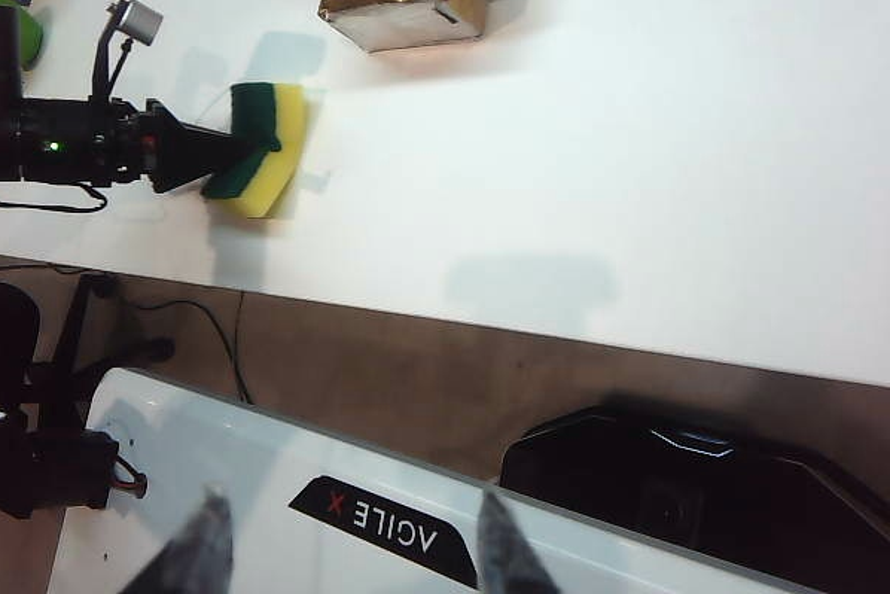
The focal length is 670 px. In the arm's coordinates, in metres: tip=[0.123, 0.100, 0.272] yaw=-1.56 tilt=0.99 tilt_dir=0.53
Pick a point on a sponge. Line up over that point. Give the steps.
Sponge: at (267, 109)
Going straight down, the gripper lands at: (760, 453)
Gap right in the picture ≈ -0.311 m
Gap up in the picture ≈ 0.232 m
Picture right, in the arm's axes = (cos(yaw), sin(yaw)) = (cos(-1.56), sin(-1.56)) = (0.011, -1.000)
Picture up, in the arm's axes = (-sin(yaw), cos(yaw)) = (1.000, 0.011)
Move = gap right · picture right + gap up · picture up = -0.311 · (0.011, -1.000) + 0.232 · (1.000, 0.011) = (0.229, 0.314) m
Goal = tip + move = (0.123, 0.100) + (0.229, 0.314) = (0.352, 0.414) m
Distance to move = √(0.229² + 0.314²) = 0.389 m
Already lined up (within 0.02 m)? 0.389 ≥ 0.02, so no
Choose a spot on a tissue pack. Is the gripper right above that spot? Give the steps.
Tissue pack: at (429, 12)
Going straight down, the gripper lands at: (760, 453)
Gap right in the picture ≈ -0.145 m
Gap up in the picture ≈ 0.243 m
Picture right, in the arm's axes = (cos(yaw), sin(yaw)) = (cos(-1.56), sin(-1.56)) = (0.011, -1.000)
Picture up, in the arm's axes = (-sin(yaw), cos(yaw)) = (1.000, 0.011)
Move = gap right · picture right + gap up · picture up = -0.145 · (0.011, -1.000) + 0.243 · (1.000, 0.011) = (0.241, 0.148) m
Goal = tip + move = (0.123, 0.100) + (0.241, 0.148) = (0.364, 0.248) m
Distance to move = √(0.241² + 0.148²) = 0.283 m
Lined up (within 0.02 m)? 0.283 ≥ 0.02, so no
